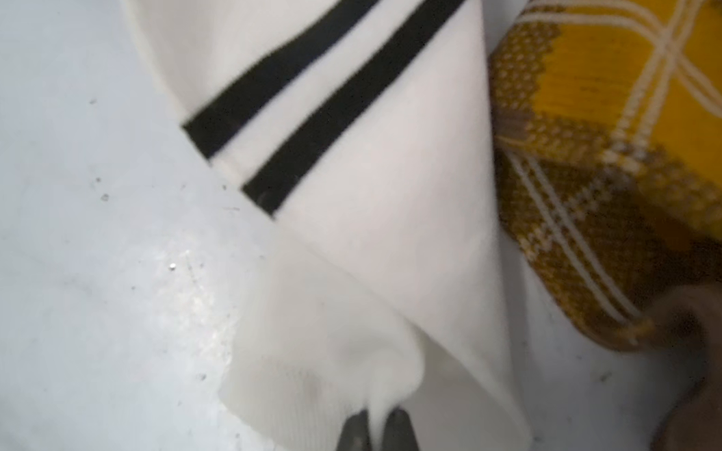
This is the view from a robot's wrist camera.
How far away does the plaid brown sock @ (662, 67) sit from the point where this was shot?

~76 mm

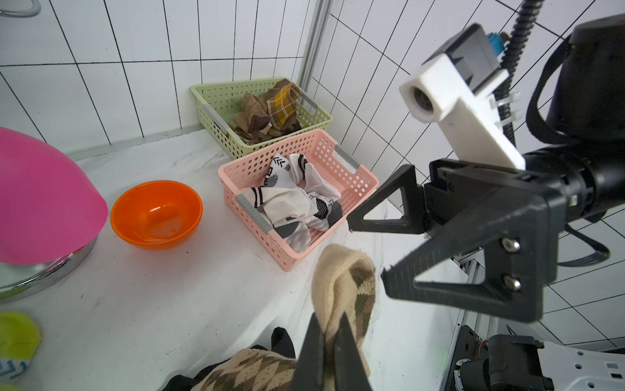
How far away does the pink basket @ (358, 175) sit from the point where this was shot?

~541 mm

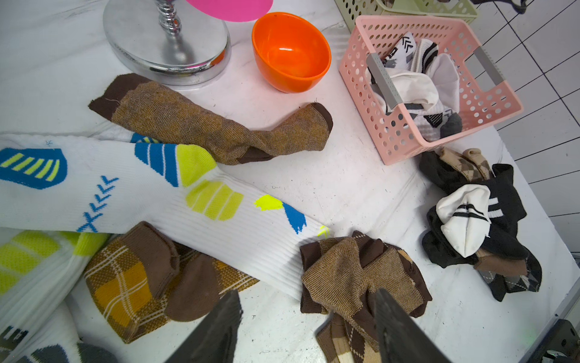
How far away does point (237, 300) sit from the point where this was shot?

~84 mm

